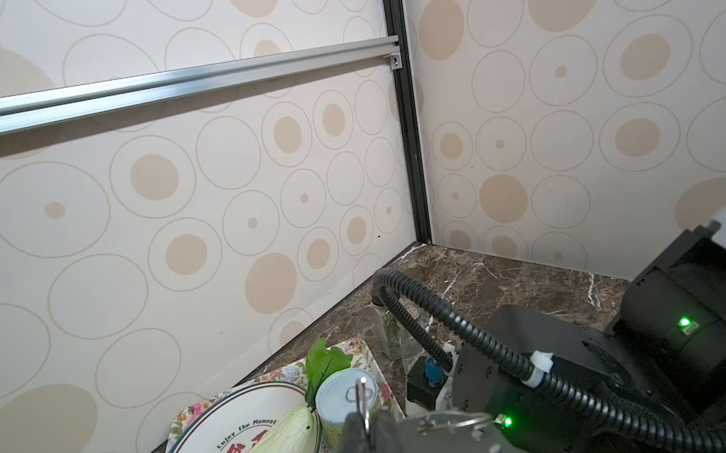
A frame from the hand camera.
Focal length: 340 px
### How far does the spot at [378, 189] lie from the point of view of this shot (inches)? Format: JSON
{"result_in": 31.5}

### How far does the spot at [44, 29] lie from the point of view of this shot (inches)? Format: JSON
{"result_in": 15.0}

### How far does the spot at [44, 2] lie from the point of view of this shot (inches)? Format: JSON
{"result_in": 14.9}

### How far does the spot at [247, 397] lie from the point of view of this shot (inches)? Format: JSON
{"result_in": 19.2}

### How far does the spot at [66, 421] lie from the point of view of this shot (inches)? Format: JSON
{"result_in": 16.9}

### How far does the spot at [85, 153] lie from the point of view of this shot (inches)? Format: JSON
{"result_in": 16.5}

